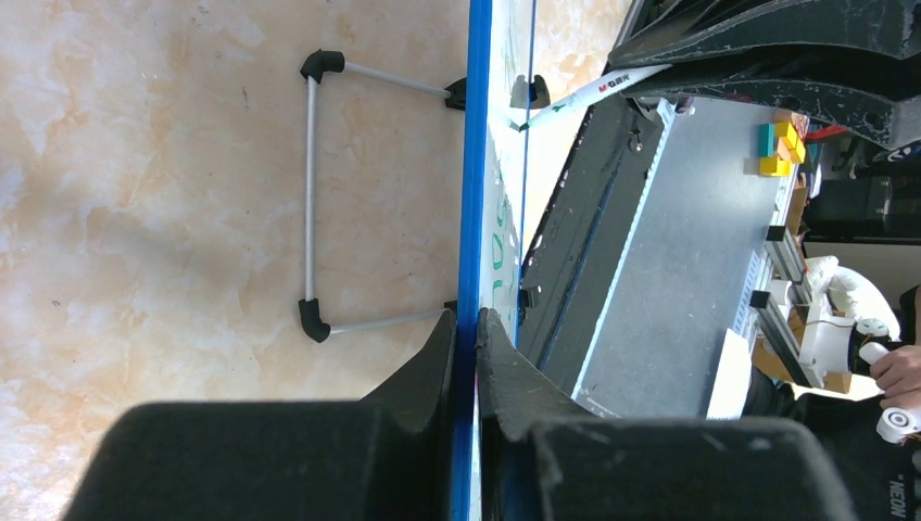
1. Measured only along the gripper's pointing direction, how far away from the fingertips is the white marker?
0.131 meters
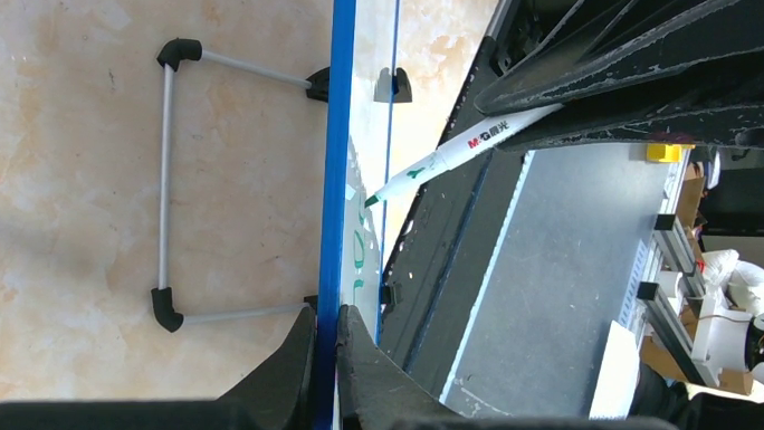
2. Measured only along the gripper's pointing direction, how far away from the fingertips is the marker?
0.065 meters
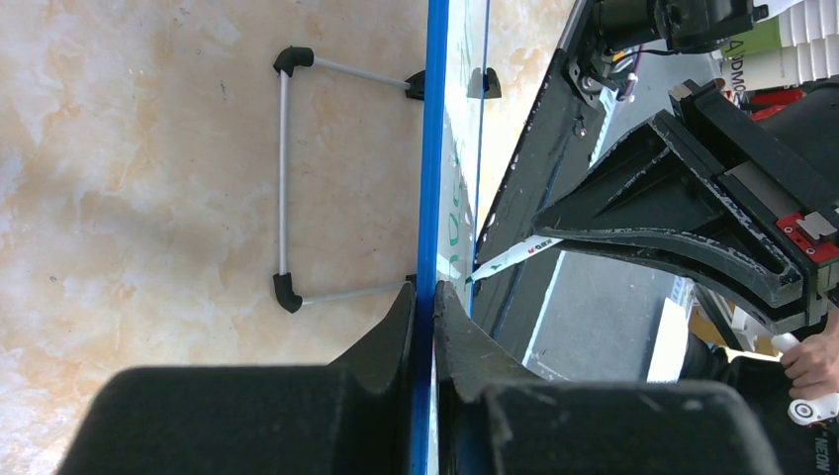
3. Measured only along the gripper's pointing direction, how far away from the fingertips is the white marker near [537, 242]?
0.073 meters
